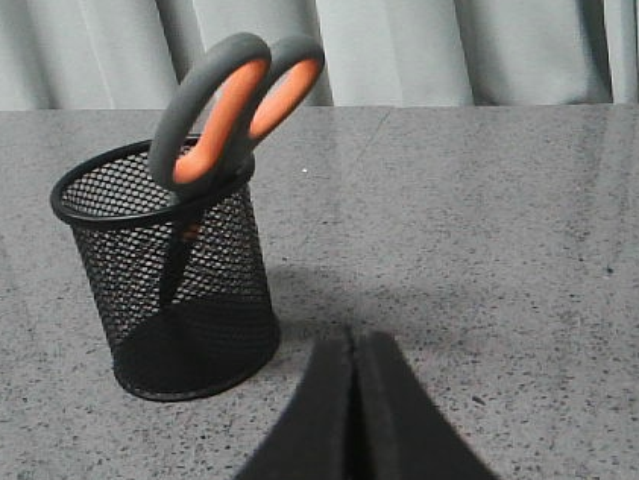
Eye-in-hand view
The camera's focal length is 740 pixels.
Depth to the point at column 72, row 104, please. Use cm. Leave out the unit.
79.4
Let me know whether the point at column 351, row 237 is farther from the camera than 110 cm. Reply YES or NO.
NO.
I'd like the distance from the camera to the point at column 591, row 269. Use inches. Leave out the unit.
15.4
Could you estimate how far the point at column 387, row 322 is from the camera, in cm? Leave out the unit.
37.7
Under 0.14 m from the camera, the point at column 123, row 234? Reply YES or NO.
NO.
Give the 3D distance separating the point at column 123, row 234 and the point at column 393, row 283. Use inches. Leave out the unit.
6.3
